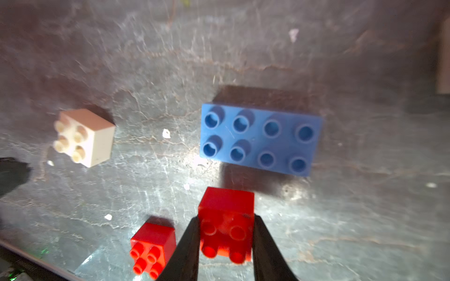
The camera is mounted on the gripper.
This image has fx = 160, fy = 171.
Give the up/down error between the gripper's forward axis and the white brick at (x=85, y=137), measured in the wrist camera view. [centimeters] A rough figure will do.
4 cm up
For a straight-on approach to the long blue brick at (x=260, y=138), what lateral and vertical repositioning does the gripper need first? [centimeters] A rough figure will do.
2 cm right, then 5 cm up
How far do I shift left or right to line up with the white brick at (x=85, y=137)? [centimeters] A rough figure will do.
10 cm left
